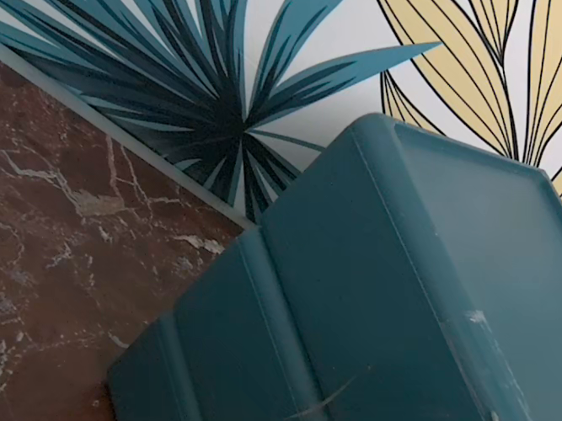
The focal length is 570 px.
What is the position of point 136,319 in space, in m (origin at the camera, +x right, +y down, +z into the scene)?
(-0.089, 0.067, 0.380)

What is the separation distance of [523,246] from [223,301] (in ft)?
0.464

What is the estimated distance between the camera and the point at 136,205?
1.429 ft

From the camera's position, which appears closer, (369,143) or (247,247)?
(369,143)

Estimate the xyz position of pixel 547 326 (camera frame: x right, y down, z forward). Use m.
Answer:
(0.113, 0.046, 0.223)

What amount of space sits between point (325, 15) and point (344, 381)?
279mm

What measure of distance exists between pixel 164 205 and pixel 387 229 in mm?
283

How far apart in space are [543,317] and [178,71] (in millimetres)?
330

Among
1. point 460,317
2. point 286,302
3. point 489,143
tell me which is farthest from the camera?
point 489,143

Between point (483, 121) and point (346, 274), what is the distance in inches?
11.03

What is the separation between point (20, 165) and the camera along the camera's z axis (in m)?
0.396

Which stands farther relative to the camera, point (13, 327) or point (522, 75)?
point (522, 75)

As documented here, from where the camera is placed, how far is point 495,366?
17.1 cm

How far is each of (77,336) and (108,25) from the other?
0.216m

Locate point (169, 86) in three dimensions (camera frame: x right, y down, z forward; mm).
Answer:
(-81, -89, 467)

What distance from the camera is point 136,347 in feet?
1.032

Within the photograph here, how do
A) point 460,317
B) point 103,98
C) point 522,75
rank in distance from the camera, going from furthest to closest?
point 103,98, point 522,75, point 460,317

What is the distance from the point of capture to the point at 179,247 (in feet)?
1.434

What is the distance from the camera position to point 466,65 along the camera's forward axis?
1.363 feet

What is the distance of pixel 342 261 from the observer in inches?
8.43

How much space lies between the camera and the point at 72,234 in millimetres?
388

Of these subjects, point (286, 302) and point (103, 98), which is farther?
point (103, 98)

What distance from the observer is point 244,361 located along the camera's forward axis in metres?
0.251
